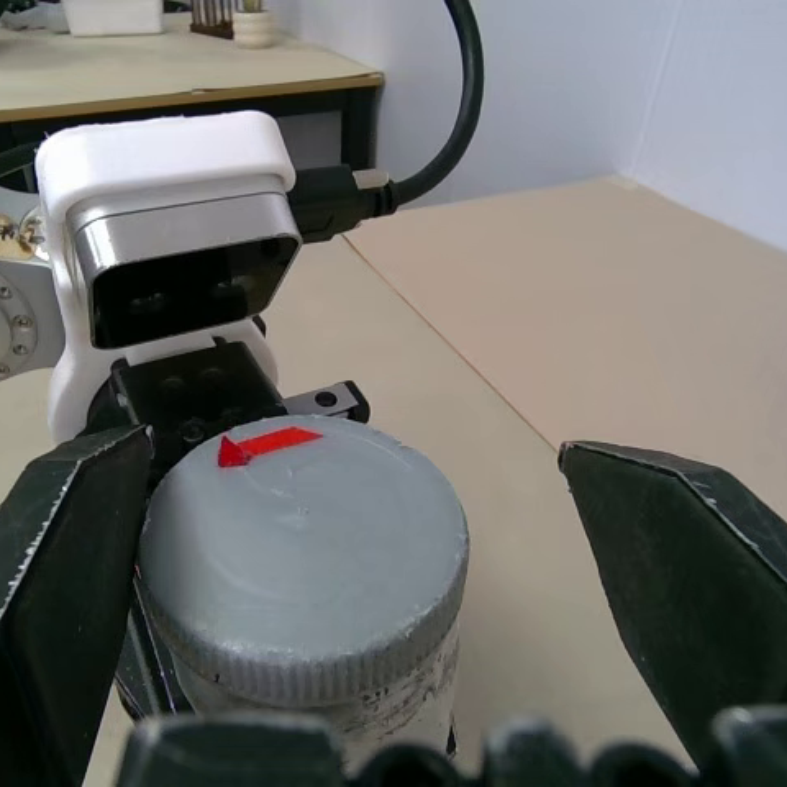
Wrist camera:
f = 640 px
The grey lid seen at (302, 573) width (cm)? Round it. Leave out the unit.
5

